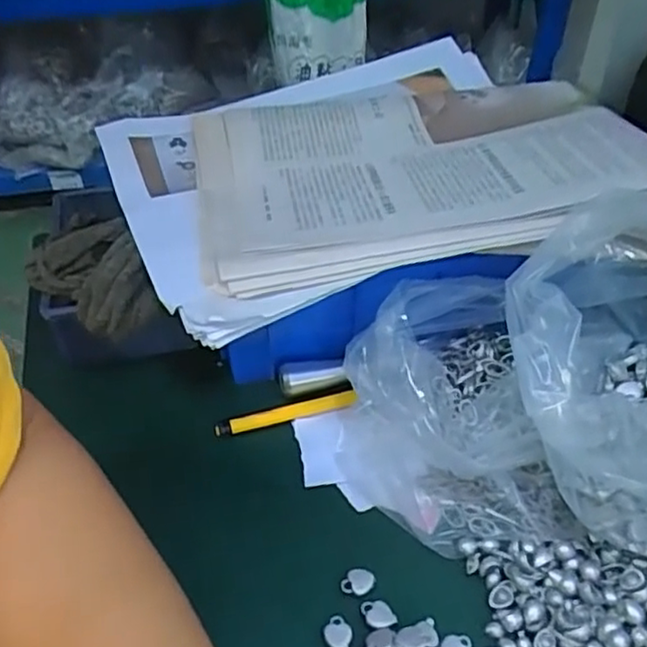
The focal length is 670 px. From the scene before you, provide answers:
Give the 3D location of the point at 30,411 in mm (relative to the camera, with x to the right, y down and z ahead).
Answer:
(-124, 37, 281)

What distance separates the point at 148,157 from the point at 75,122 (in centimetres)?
181.6

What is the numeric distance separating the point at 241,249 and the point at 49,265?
135 millimetres

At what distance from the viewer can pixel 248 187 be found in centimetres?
41.5

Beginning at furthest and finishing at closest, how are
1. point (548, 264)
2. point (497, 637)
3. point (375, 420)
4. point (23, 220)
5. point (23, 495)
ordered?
point (23, 220) → point (375, 420) → point (548, 264) → point (497, 637) → point (23, 495)

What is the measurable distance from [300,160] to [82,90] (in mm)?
1994

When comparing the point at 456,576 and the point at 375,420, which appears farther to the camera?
the point at 375,420

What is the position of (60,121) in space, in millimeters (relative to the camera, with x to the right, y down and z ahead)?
(-810, -620, 2089)

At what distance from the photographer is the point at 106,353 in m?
0.453

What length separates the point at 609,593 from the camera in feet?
1.046

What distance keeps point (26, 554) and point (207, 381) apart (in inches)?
8.49

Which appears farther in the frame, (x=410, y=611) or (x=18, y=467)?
(x=410, y=611)

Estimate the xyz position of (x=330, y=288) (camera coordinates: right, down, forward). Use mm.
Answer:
(3, -19, 358)

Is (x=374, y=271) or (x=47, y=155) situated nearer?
(x=374, y=271)

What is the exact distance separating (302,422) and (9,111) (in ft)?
6.930

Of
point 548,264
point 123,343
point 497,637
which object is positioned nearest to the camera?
point 497,637

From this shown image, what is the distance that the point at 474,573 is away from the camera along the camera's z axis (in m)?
0.338

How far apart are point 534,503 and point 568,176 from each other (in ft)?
0.608

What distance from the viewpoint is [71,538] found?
244 millimetres

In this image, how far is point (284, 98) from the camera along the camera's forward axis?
0.510 metres

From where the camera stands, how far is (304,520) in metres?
0.366

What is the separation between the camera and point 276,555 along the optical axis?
1.145 feet

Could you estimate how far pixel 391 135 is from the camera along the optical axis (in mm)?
456
